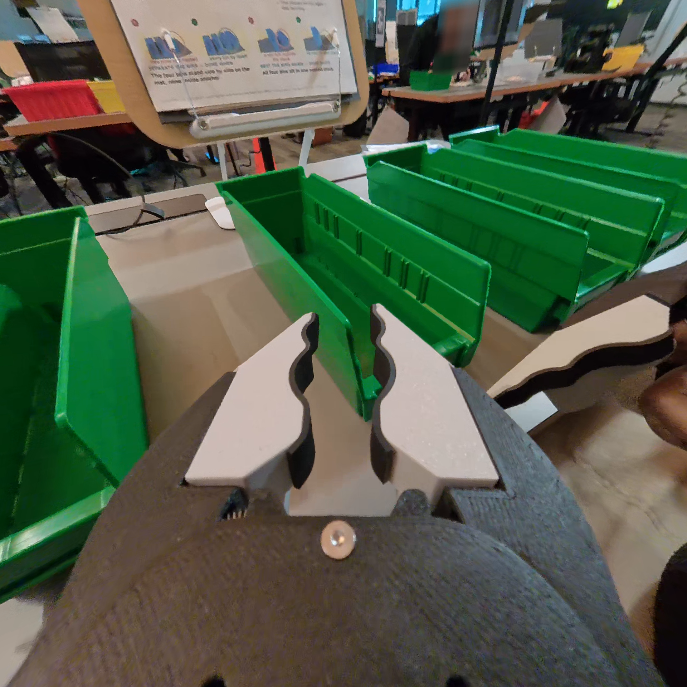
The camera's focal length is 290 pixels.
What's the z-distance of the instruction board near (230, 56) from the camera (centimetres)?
The instruction board near (230, 56) sits about 36.1 cm away.
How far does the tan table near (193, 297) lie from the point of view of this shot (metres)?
0.342 m, roughly.
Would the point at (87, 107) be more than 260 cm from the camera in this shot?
no
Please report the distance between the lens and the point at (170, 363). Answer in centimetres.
Maybe 26.8 cm.
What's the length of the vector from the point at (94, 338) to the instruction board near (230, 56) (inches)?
Just about 15.7 in.
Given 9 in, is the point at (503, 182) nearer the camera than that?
no
